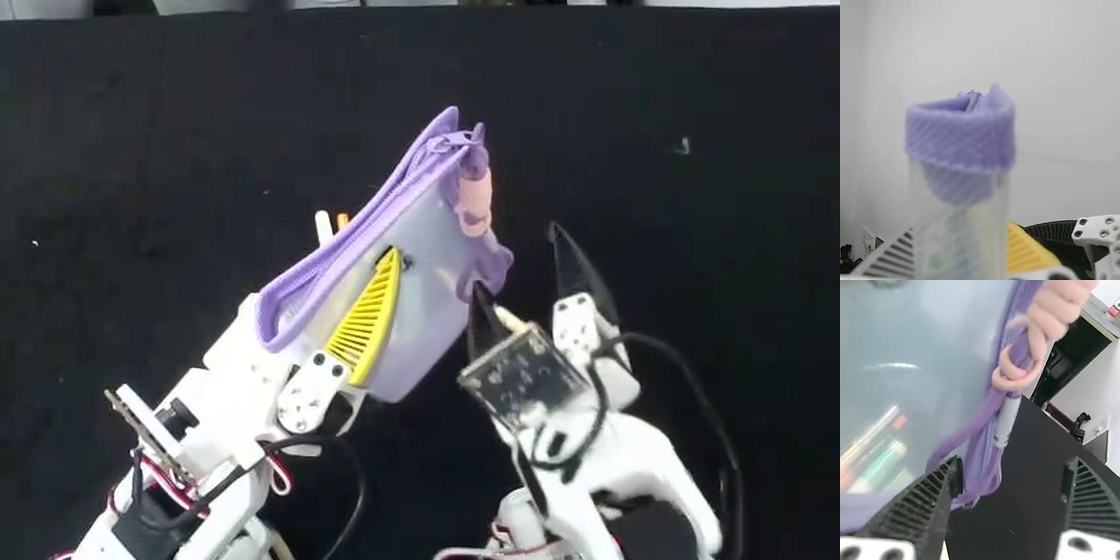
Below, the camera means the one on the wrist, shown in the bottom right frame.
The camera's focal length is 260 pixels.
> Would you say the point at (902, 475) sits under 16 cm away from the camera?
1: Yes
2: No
2
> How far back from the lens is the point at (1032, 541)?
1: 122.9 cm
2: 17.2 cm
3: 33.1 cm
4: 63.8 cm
3
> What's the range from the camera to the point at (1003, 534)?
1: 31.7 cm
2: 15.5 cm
1
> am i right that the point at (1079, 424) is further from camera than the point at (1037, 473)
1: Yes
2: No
1
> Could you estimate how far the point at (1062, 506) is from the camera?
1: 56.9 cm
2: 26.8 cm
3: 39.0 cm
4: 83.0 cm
3
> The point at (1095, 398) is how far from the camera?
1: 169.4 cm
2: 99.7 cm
1
